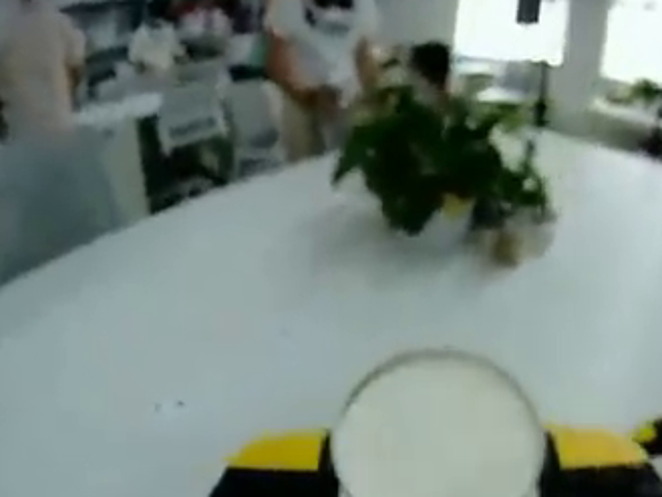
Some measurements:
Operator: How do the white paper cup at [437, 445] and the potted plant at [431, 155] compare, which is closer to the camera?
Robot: The white paper cup
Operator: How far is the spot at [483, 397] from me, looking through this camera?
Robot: About 9.5 cm
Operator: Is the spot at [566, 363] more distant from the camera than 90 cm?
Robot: No
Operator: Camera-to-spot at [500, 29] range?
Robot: About 446.8 cm
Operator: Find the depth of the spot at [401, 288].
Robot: About 72.0 cm
